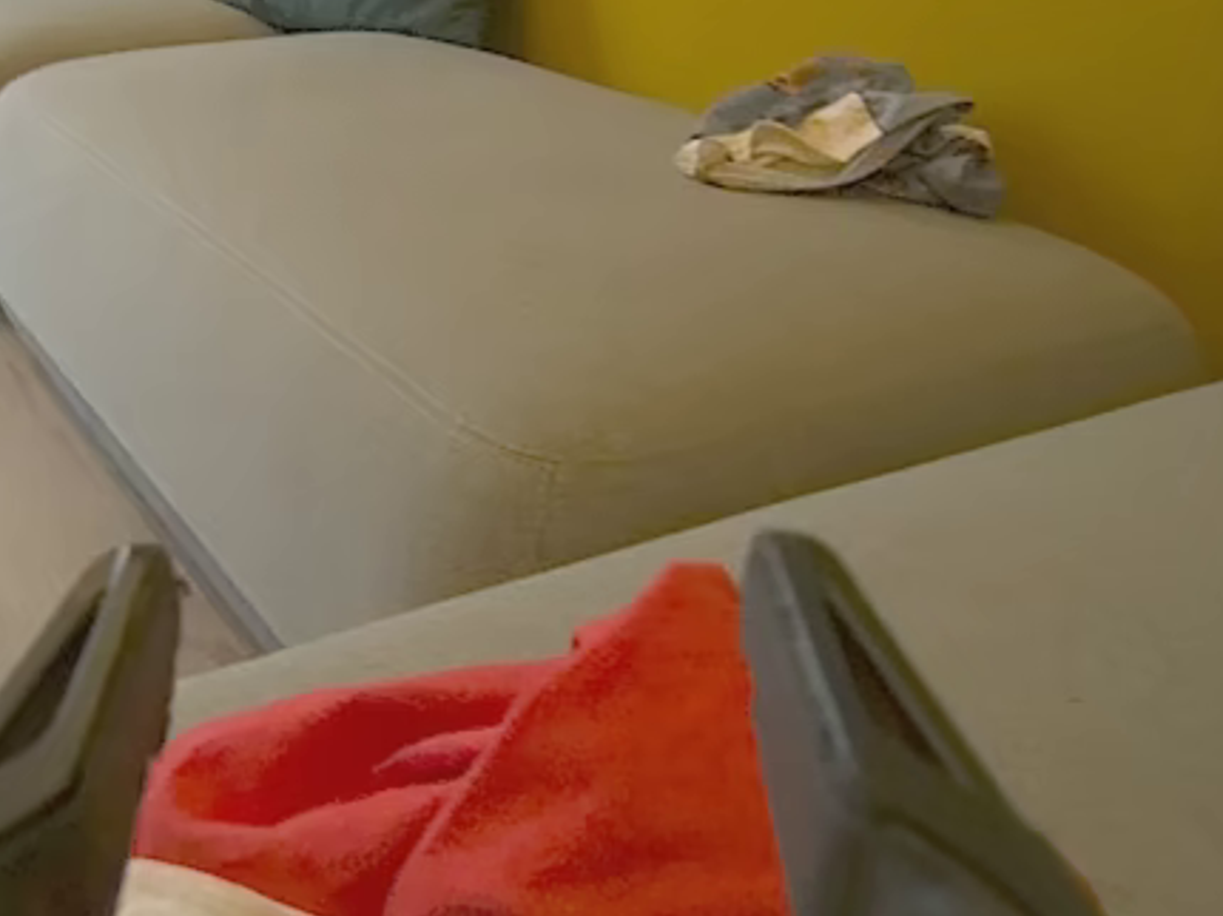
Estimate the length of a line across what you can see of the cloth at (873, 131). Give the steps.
Actual span: about 18.8 cm
Edge pixels: (705, 112), (988, 144)
Span in the image = sqrt((988 - 705)^2 + (144 - 112)^2) = 285 px
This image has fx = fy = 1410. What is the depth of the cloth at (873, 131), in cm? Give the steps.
Depth = focal length * actual span / span in the image = 1410 * 18.8 / 285 = 93.0 cm
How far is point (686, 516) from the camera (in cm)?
69.9
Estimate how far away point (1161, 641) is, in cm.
48.2
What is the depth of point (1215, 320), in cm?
89.7
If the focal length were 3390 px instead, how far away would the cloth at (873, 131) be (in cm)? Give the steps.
Depth = focal length * actual span / span in the image = 3390 * 18.8 / 285 = 223.6 cm
